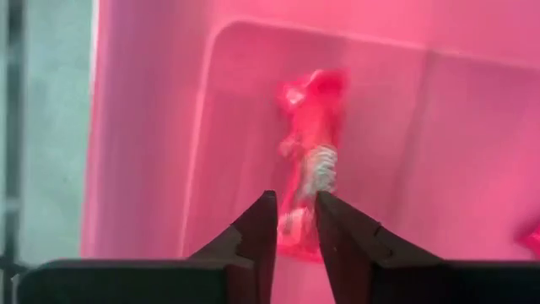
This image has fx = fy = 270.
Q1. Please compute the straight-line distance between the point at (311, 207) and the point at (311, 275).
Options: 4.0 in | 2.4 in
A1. 2.4 in

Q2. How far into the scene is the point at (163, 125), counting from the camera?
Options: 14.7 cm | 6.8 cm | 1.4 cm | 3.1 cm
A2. 14.7 cm

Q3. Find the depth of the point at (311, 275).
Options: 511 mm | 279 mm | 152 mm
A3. 152 mm

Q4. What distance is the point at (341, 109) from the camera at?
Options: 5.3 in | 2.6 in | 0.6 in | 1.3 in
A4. 5.3 in

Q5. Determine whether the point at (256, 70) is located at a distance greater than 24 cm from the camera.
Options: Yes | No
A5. No

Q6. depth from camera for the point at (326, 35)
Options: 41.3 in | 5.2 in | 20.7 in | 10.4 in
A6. 5.2 in

